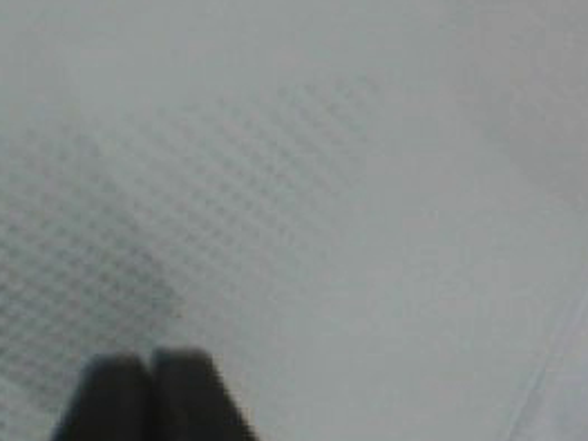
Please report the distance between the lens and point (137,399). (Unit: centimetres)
10.5 centimetres
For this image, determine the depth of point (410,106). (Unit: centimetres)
14.7 centimetres
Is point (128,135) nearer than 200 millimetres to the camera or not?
yes
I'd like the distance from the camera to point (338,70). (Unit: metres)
0.136 metres
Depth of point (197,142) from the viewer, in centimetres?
12.9 centimetres
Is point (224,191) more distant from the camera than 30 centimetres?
no
